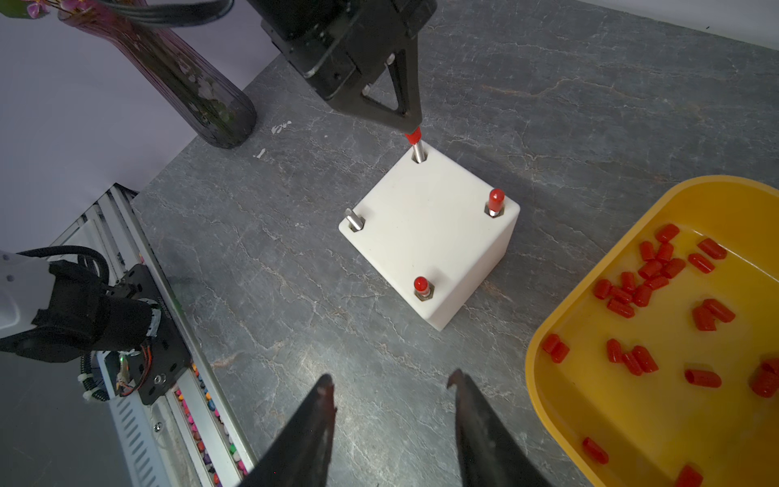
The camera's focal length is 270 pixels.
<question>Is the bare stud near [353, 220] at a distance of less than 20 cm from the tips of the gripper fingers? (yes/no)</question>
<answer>Yes</answer>
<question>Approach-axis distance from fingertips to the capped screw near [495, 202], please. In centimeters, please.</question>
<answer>The capped screw near [495, 202] lies ahead of the gripper tips, along the gripper axis, by 12.4 cm.</answer>
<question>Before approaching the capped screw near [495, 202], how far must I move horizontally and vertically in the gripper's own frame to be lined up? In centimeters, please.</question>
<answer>Aligning the claw with the capped screw near [495, 202] in gripper coordinates takes 7.3 cm to the right and 2.1 cm up.</answer>
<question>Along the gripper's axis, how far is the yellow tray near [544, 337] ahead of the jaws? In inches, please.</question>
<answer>The gripper's remaining advance to be level with the yellow tray near [544, 337] is 3.8 in.</answer>
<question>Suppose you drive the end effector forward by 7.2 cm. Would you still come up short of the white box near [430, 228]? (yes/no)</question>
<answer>Yes</answer>
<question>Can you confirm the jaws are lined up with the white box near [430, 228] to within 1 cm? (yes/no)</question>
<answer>No</answer>
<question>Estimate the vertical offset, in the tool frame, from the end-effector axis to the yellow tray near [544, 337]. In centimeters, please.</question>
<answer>For the arm to point straight at the yellow tray near [544, 337], its up/down shift in the tool frame is 7.4 cm down.</answer>
